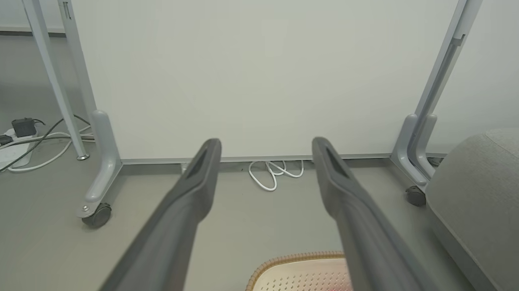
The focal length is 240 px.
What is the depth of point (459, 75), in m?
0.760
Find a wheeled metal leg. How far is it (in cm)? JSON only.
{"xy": [91, 208], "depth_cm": 58.4}
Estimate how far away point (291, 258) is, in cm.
41.6
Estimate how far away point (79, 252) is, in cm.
54.6
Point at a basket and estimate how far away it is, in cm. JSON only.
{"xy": [290, 280], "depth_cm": 44.2}
